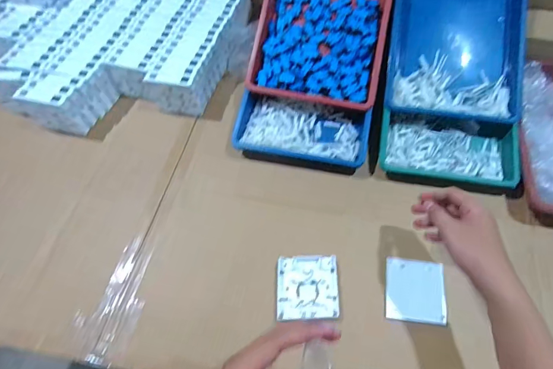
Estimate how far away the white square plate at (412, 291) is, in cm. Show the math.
Opposite edges: (415, 260), (415, 322)
True size ≈ 9.3 cm
Apparent size = 322 − 260 = 62 px
Focal length ≈ 350 px
Depth = focal length × true size ÷ apparent size = 350 × 9.3 ÷ 62 = 52.5 cm
